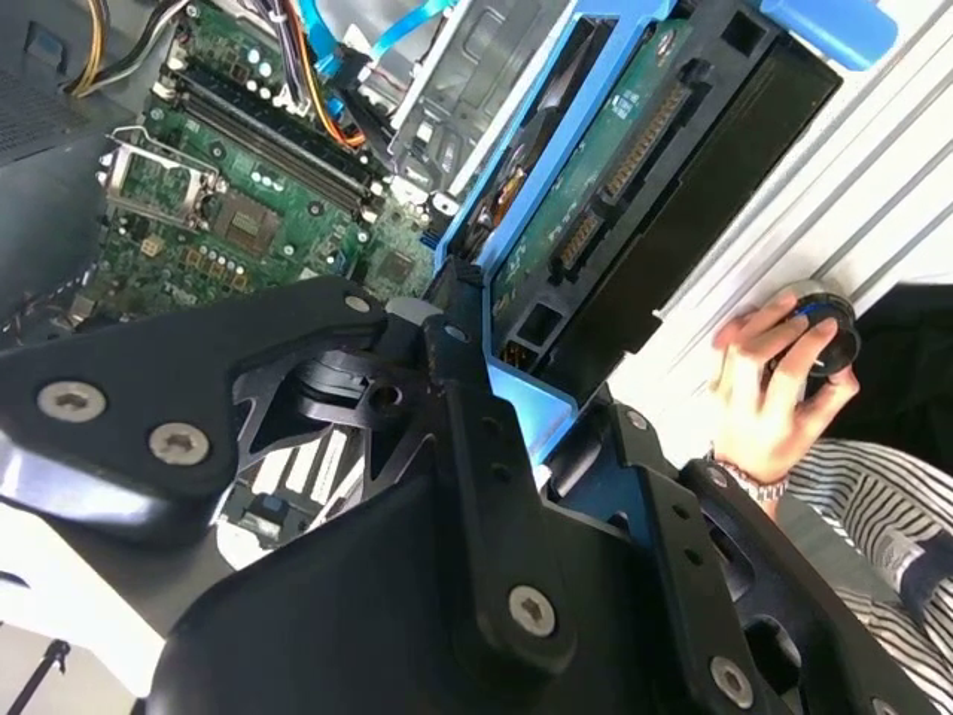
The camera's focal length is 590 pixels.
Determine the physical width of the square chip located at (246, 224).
roughly 41 millimeters
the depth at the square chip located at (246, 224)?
roughly 431 millimeters
